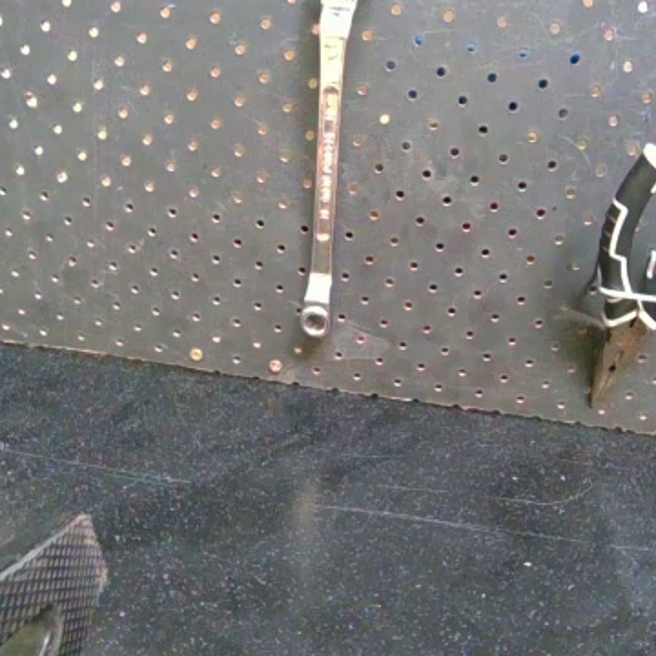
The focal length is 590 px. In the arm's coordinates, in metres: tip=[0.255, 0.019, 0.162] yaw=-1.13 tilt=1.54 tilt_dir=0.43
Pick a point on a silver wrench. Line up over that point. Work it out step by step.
Silver wrench: pixel (332, 46)
Where the gripper would land: below the image
Offset right in the image ≈ -0.040 m
Offset up in the image ≈ 0.240 m
Image right, in the arm's axes = (cos(yaw), sin(yaw)) = (cos(-1.13), sin(-1.13)) = (0.427, -0.904)
Image up, in the arm's axes = (-sin(yaw), cos(yaw)) = (0.904, 0.427)
Move = offset right × image right + offset up × image up = -0.040 × (0.427, -0.904) + 0.240 × (0.904, 0.427) = (0.200, 0.139) m
Target = tip + move = (0.255, 0.019) + (0.200, 0.139) = (0.455, 0.158) m
Length of the move = √(0.200² + 0.139²) = 0.244 m
Lined up before moving (within 0.02 m)? 0.244 ≥ 0.02, so no
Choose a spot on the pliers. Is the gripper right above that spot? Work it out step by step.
Pliers: pixel (640, 297)
Where the gripper would land: below the image
Offset right in the image ≈ 0.129 m
Offset up in the image ≈ 0.210 m
Image right, in the arm's axes = (cos(yaw), sin(yaw)) = (cos(-1.13), sin(-1.13)) = (0.427, -0.904)
Image up, in the arm's axes = (-sin(yaw), cos(yaw)) = (0.904, 0.427)
Move = offset right × image right + offset up × image up = 0.129 × (0.427, -0.904) + 0.210 × (0.904, 0.427) = (0.245, -0.027) m
Target = tip + move = (0.255, 0.019) + (0.245, -0.027) = (0.500, -0.008) m
Length of the move = √(0.245² + (-0.027)²) = 0.246 m
Lined up (within 0.02 m)? 0.246 ≥ 0.02, so no
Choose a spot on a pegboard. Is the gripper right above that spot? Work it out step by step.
Pegboard: pixel (81, 130)
Where the gripper would land: below the image
Offset right in the image ≈ -0.179 m
Offset up in the image ≈ 0.263 m
Image right, in the arm's axes = (cos(yaw), sin(yaw)) = (cos(-1.13), sin(-1.13)) = (0.427, -0.904)
Image up, in the arm's axes = (-sin(yaw), cos(yaw)) = (0.904, 0.427)
Move = offset right × image right + offset up × image up = -0.179 × (0.427, -0.904) + 0.263 × (0.904, 0.427) = (0.161, 0.274) m
Target = tip + move = (0.255, 0.019) + (0.161, 0.274) = (0.416, 0.293) m
Length of the move = √(0.161² + 0.274²) = 0.318 m
Lined up (within 0.02 m)? 0.318 ≥ 0.02, so no
